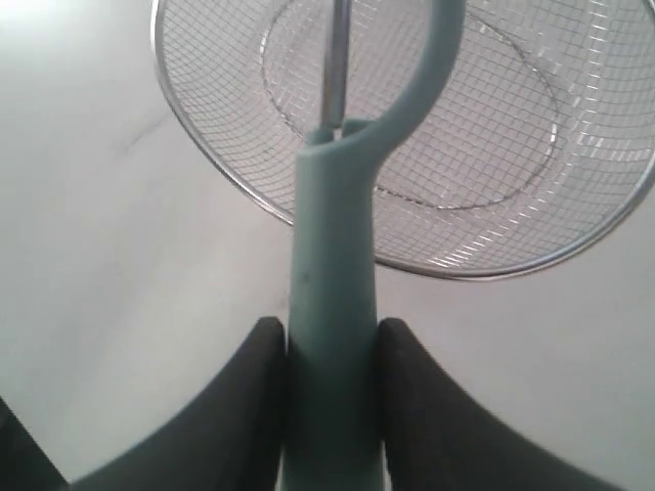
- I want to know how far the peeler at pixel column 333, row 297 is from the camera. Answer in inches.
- The z-distance from the camera to the peeler at pixel column 333, row 297 is 4.1 inches.
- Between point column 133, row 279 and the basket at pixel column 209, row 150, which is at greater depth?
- Depth comparison of point column 133, row 279 and the basket at pixel column 209, row 150: the farther is point column 133, row 279.
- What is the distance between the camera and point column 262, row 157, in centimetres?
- Looking through the camera, point column 262, row 157 is about 32.7 centimetres away.
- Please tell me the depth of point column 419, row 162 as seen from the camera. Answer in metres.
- The distance from the camera to point column 419, row 162 is 0.322 metres.
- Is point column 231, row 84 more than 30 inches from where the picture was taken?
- No
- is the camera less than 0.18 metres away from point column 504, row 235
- No
